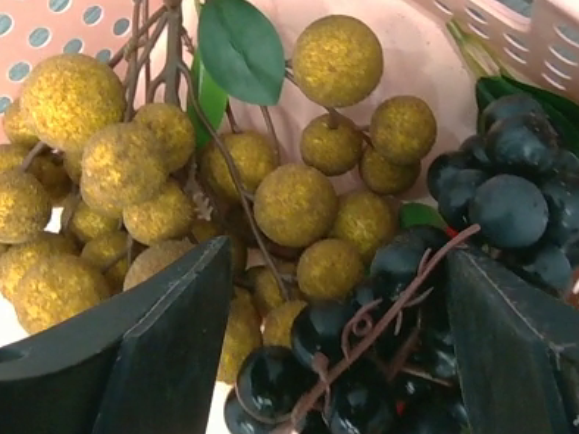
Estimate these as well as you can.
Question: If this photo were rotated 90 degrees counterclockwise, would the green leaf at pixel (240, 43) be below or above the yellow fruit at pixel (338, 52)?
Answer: Below.

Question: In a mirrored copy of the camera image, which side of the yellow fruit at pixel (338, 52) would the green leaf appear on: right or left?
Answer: Right.

